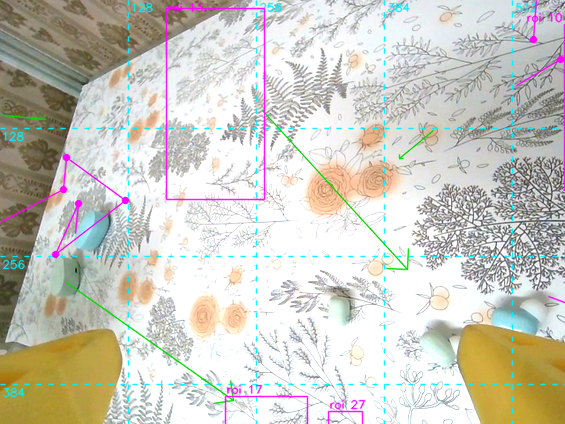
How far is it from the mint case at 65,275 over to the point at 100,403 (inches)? 19.0
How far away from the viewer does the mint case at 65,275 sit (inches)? 19.2
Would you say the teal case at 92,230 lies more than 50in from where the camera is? No
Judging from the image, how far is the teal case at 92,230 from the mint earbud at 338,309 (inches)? 15.0
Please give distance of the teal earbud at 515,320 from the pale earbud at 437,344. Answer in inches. 1.8
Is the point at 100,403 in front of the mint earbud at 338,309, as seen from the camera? Yes
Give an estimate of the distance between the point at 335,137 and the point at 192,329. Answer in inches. 9.0
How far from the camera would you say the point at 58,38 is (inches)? 25.6
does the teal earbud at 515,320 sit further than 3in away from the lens Yes
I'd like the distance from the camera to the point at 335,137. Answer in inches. 11.8
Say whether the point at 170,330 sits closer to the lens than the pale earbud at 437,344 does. No
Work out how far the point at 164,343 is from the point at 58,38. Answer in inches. 24.8
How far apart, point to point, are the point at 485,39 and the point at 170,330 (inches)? 14.9
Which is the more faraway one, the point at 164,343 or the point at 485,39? point at 164,343
